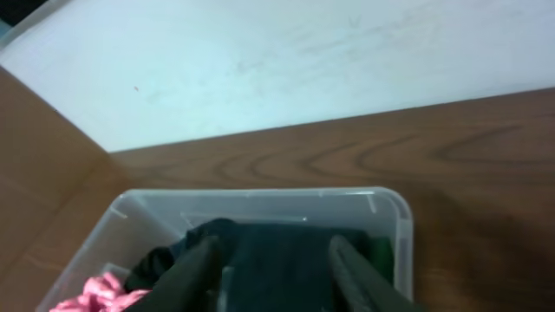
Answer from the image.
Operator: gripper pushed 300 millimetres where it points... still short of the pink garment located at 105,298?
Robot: no
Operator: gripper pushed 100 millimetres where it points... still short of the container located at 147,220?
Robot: yes
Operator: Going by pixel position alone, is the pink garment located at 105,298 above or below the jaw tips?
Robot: below
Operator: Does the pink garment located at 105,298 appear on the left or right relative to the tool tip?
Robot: left
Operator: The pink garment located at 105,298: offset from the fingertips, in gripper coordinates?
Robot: 180 millimetres to the left / 189 millimetres down / 132 millimetres forward
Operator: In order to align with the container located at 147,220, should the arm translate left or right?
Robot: left
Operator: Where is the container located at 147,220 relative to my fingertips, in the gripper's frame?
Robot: 189 millimetres to the left / 188 millimetres down / 262 millimetres forward
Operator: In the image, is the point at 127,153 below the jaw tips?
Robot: no
